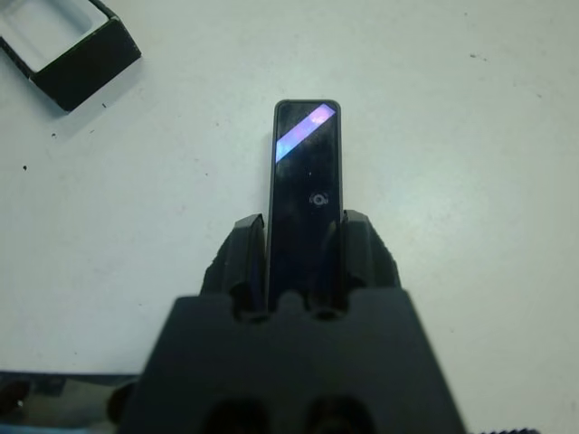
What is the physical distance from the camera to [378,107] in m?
0.129

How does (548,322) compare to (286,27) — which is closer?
(548,322)

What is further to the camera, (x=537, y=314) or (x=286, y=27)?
(x=286, y=27)

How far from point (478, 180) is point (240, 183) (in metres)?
0.107

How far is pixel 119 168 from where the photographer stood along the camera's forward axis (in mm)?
127

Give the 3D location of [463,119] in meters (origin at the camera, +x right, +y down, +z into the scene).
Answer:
(0.078, -0.053, 0.126)

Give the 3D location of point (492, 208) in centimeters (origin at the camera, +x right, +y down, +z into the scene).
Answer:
(8.4, -1.0, 11.6)

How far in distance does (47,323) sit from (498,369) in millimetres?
184

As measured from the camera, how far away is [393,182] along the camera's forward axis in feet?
0.396

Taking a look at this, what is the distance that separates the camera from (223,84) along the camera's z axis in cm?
13.5

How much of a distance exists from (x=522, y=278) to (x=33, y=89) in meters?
0.256

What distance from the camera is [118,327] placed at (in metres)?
0.110

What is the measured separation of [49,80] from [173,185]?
0.244 feet

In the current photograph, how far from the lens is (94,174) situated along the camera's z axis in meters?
0.126

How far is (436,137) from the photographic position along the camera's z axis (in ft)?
0.410

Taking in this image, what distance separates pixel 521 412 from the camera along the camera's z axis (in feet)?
0.321

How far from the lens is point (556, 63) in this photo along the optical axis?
0.132 meters

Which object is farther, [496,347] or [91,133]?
[91,133]

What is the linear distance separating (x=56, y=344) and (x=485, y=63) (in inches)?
9.30

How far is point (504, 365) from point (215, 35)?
0.667ft

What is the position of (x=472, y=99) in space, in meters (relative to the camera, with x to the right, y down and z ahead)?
(0.084, -0.064, 0.129)
